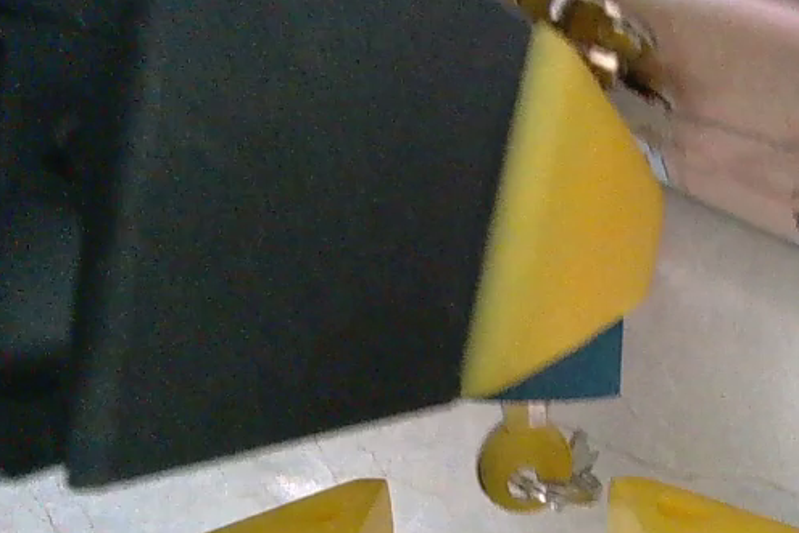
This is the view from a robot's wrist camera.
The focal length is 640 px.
<question>Hooking the metal clasp seen at <583, 20> and towing it leftward across the picture would take it which way, away from the centre or toward the centre?</question>
<answer>toward the centre</answer>
<question>If this photo were rotated a quarter turn anticlockwise, which part would the metal clasp seen at <583, 20> end up in, bottom or top?</question>
<answer>top</answer>
